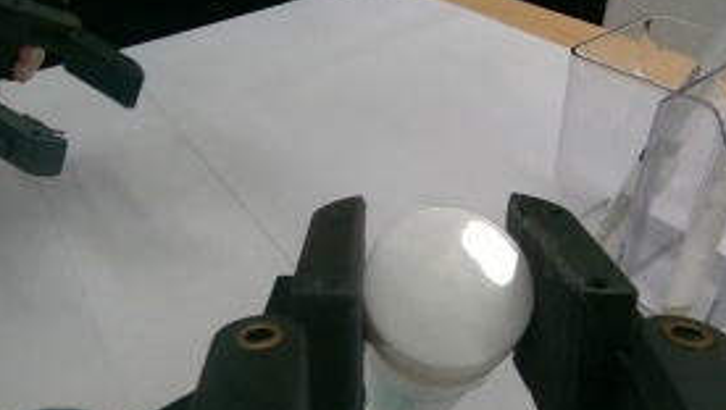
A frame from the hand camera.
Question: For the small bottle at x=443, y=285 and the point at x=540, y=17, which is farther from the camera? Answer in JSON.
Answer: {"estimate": "point at x=540, y=17"}

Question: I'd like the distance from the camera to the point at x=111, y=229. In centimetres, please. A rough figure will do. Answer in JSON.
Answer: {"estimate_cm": 32}

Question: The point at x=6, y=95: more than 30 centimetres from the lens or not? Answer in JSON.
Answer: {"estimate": true}

